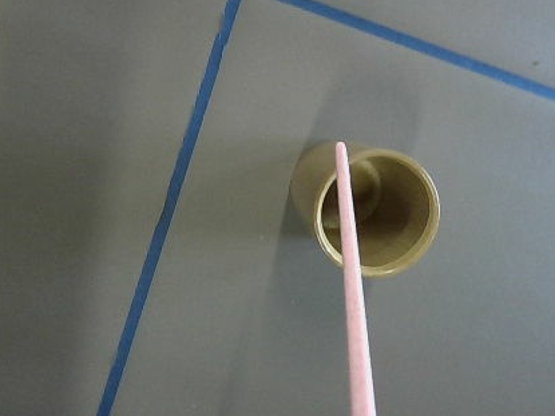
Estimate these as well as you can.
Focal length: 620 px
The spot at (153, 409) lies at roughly 53.7 cm from the camera.
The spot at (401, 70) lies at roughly 51.1 cm from the camera.
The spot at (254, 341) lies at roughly 53.7 cm from the camera.
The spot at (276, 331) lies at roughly 53.8 cm from the camera.
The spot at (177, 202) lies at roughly 51.1 cm from the camera.
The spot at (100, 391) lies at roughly 53.0 cm from the camera.
